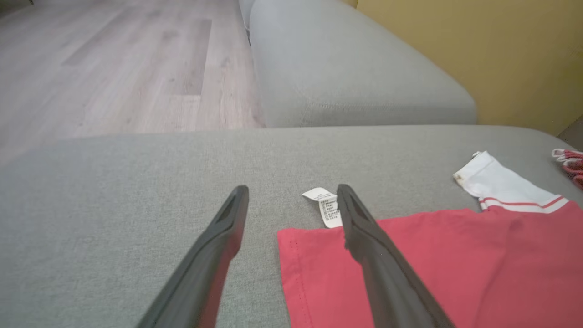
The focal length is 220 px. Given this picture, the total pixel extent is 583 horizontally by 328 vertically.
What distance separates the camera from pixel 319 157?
30.3cm

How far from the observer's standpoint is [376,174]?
0.288 m

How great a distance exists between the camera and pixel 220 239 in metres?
0.073

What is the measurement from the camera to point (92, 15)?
1.612 m

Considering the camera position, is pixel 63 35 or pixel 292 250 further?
pixel 63 35

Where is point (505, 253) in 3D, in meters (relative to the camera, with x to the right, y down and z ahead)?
(0.214, 0.080, 0.212)

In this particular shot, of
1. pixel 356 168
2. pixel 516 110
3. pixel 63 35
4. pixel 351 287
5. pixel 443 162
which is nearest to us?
pixel 351 287

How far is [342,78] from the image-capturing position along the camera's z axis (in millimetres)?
532

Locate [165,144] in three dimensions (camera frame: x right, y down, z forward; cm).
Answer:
(-17.2, -4.1, 30.2)

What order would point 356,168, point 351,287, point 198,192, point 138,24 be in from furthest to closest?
point 138,24, point 356,168, point 198,192, point 351,287

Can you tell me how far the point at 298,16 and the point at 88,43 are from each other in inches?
53.61

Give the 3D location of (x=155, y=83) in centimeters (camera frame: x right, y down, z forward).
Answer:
(-65.9, -43.9, 106.3)

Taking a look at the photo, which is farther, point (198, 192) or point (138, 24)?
point (138, 24)

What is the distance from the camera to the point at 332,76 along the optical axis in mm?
531

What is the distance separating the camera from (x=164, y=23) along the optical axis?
64.71 inches

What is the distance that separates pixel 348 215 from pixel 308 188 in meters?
0.168

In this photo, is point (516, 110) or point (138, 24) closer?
point (516, 110)

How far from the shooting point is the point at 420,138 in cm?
37.0

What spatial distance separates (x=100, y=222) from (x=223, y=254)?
21.4 centimetres

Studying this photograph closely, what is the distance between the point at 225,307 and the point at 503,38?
0.881 meters

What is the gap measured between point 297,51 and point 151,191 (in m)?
0.561

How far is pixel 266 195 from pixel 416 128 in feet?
1.067

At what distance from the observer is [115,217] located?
0.214m
